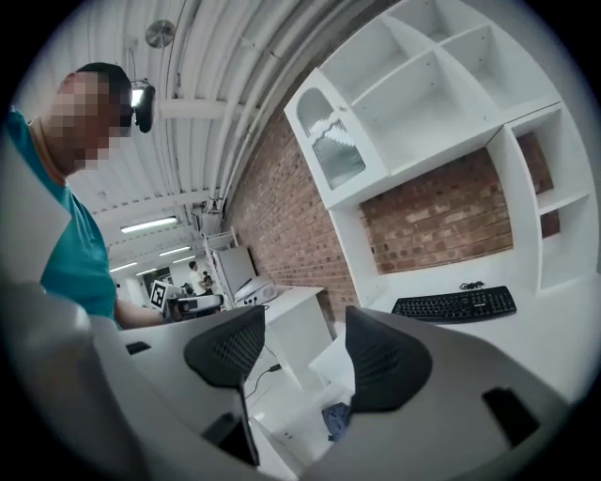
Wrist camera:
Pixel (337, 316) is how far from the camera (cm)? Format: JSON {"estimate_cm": 121.1}
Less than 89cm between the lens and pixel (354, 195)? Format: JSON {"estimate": true}
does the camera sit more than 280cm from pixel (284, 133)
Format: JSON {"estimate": false}
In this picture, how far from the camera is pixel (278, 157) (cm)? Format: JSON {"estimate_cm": 130.7}
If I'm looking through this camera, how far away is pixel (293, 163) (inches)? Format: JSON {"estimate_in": 46.1}
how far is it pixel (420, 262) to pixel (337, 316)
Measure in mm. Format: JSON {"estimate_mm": 887}
